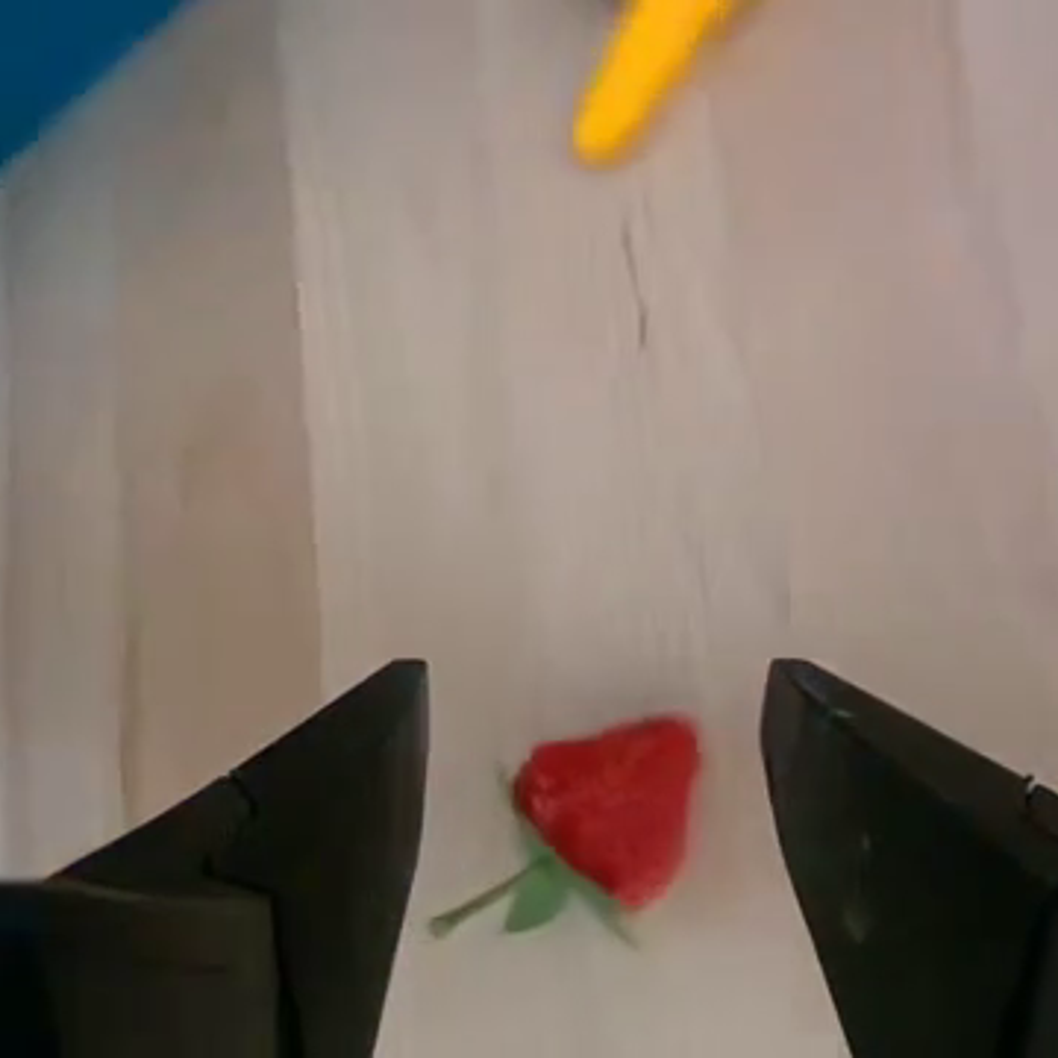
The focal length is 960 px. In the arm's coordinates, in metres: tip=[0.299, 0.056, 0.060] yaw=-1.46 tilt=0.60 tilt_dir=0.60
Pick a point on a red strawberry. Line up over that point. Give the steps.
Red strawberry: pixel (612, 809)
Spot straight below the gripper: (691, 705)
Offset right in the picture ≈ -0.013 m
Offset up in the picture ≈ -0.019 m
Picture right, in the arm's axes = (cos(yaw), sin(yaw)) = (cos(-1.46), sin(-1.46)) = (0.111, -0.994)
Picture up, in the arm's axes = (-sin(yaw), cos(yaw)) = (0.994, 0.111)
Move = offset right × picture right + offset up × picture up = -0.013 × (0.111, -0.994) + (-0.019) × (0.994, 0.111) = (-0.020, 0.011) m
Goal = tip + move = (0.299, 0.056) + (-0.020, 0.011) = (0.279, 0.067) m
Distance to move = √((-0.020)² + 0.011²) = 0.023 m
Already lined up (within 0.02 m)? 0.023 ≥ 0.02, so no
